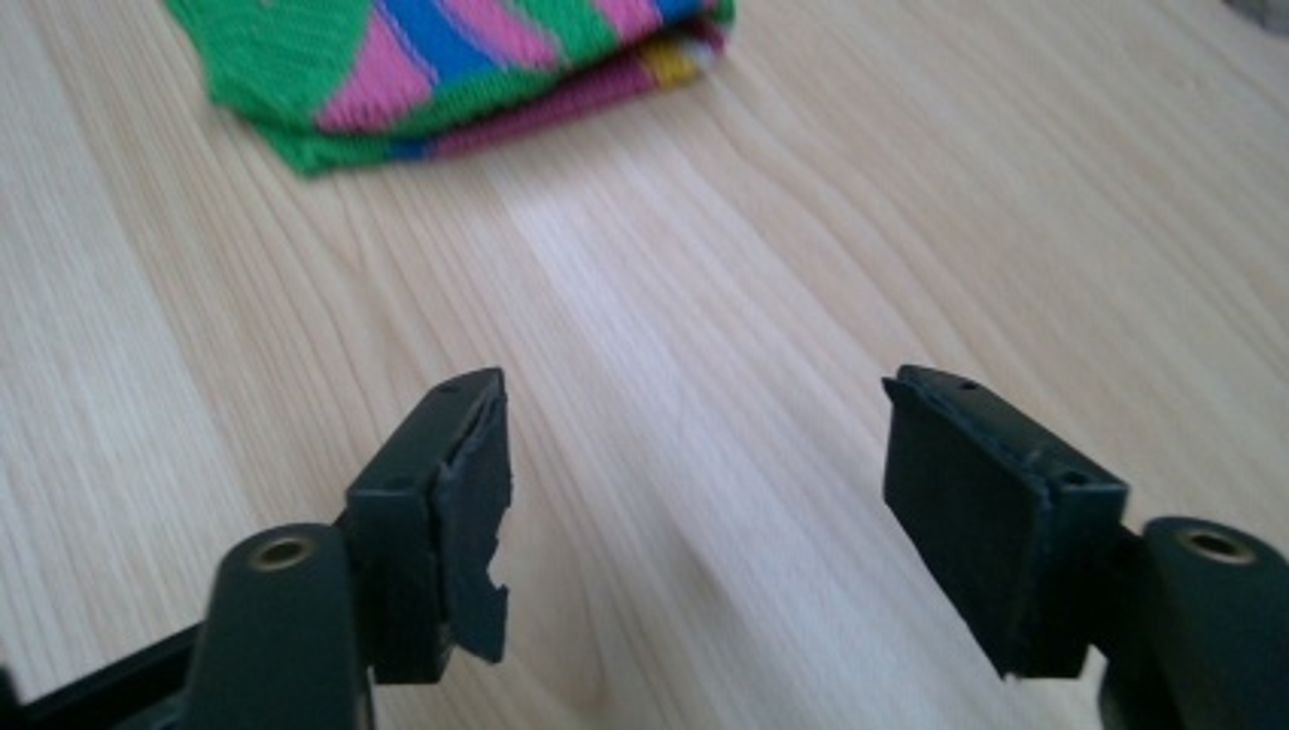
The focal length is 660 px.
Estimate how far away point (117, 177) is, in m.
0.147
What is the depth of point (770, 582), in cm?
14.0
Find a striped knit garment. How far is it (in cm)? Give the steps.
Position in the image: (369, 83)
Opposite edges: (208, 86), (664, 86)
Span in the image = 664 − 208 = 456 px
Physical span ≈ 11.6 cm
Distance from the camera = focal length × physical span ÷ span in the image = 660 × 11.6 ÷ 456 = 16.8 cm
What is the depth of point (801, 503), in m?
0.148
